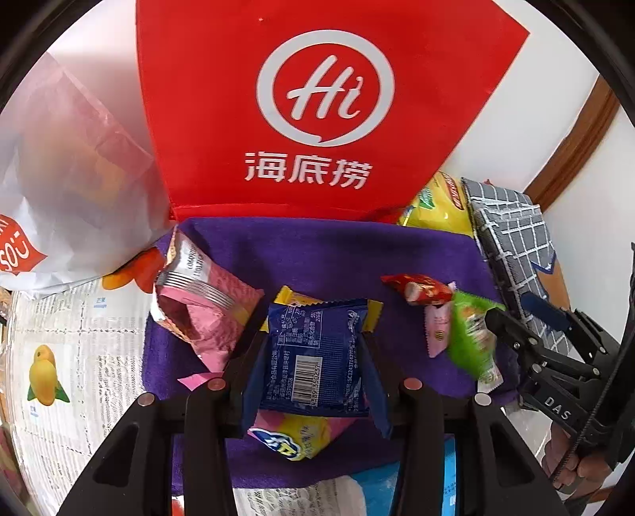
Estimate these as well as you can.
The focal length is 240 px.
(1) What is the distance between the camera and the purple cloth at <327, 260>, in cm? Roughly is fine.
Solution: Around 23 centimetres.
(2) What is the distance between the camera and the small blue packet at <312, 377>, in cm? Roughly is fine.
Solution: Around 10 centimetres.
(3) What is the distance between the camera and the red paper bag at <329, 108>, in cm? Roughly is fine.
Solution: Around 13 centimetres.
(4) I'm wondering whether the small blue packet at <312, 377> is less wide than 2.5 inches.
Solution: Yes.
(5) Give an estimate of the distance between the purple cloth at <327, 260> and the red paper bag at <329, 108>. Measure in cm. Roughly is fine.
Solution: Looks like 14 centimetres.
